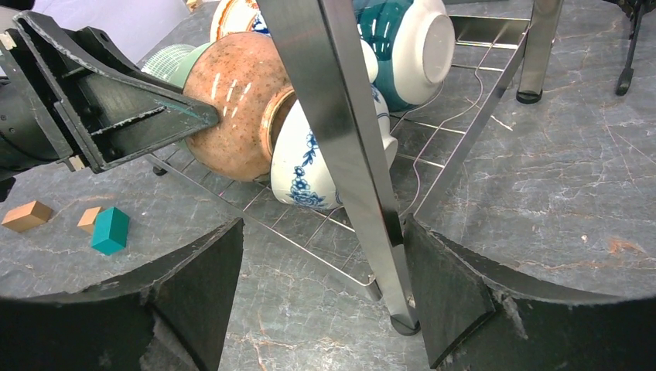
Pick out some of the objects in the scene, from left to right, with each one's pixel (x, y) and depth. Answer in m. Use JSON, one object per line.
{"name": "wooden block", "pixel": [33, 214], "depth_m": 0.464}
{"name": "wooden block", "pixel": [87, 222], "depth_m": 0.406}
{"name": "teal block", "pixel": [109, 237], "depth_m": 0.378}
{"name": "brown speckled bowl", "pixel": [243, 75], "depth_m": 0.238}
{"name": "white blue floral bowl", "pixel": [300, 175], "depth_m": 0.219}
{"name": "metal dish rack", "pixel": [386, 236], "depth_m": 0.138}
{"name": "teal white bowl", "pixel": [412, 42], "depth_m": 0.254}

